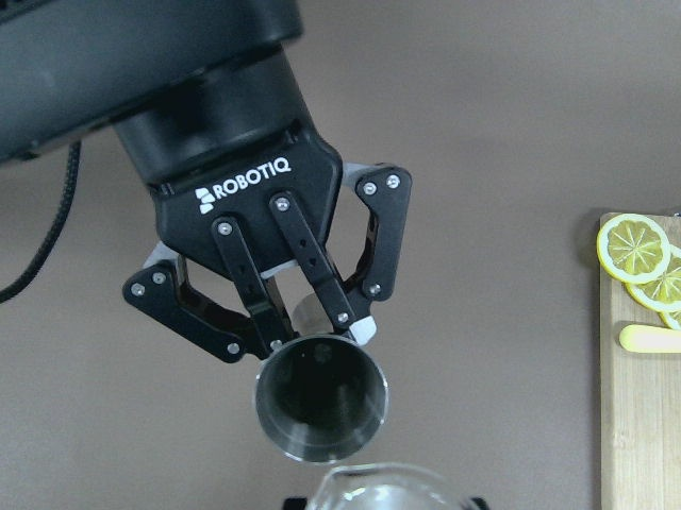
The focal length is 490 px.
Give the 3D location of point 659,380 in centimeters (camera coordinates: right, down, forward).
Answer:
(25.5, 10.3, 39.4)

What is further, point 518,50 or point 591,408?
point 518,50

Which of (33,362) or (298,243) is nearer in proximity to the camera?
(298,243)

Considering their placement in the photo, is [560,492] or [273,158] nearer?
[273,158]

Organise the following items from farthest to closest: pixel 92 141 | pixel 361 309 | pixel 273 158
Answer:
pixel 92 141 → pixel 361 309 → pixel 273 158

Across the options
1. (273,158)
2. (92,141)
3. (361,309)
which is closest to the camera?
(273,158)

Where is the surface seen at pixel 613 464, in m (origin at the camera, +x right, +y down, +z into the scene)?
(0.214, 0.167, 0.386)

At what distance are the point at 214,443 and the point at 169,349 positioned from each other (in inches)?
3.34

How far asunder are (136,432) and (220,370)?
0.082 metres

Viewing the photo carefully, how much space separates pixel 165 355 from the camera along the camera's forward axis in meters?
0.405

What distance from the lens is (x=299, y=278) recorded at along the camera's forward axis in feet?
1.364

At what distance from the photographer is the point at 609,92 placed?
1.473 feet

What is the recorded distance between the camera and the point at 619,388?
39.3 cm

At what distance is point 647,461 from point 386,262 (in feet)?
1.078

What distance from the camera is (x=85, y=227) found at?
41.9 centimetres

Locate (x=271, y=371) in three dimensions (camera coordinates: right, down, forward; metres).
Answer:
(-0.026, 0.044, 0.184)

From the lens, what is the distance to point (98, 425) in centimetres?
39.5

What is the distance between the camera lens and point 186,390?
401mm

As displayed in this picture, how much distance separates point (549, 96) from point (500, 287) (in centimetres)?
18.2

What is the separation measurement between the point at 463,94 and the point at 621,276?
0.207m

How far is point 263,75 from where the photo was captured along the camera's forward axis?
0.520 feet

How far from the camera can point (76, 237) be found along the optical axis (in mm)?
418

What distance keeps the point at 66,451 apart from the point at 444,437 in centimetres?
30.4
